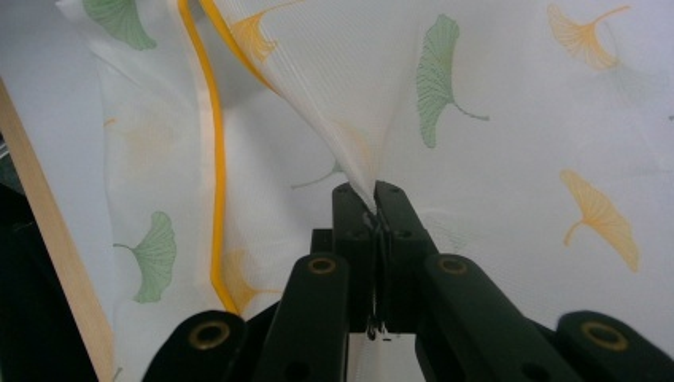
the cloth at (479, 120) distance to camera (cm) = 21.3
depth gap the point at (390, 164) vs the point at (398, 202) (cm) = 11.6
range the cloth at (479, 120) to the point at (145, 123) (cm) = 22.4
